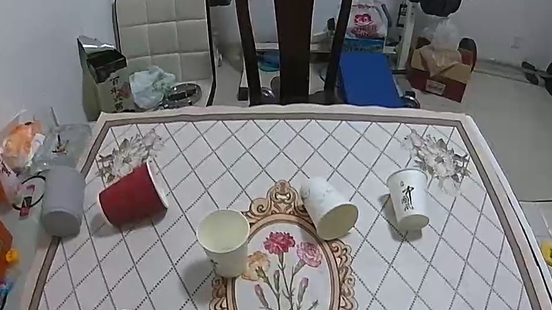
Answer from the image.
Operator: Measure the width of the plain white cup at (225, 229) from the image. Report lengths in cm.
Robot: 6.5 cm
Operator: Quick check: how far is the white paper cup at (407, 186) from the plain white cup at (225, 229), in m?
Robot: 0.306 m
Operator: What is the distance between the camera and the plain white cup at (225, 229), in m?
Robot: 0.509 m
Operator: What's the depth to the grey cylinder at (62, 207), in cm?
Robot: 54.0 cm
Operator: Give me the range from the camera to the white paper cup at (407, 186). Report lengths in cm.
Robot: 60.8 cm
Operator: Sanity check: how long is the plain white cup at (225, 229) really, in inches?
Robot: 3.9 in
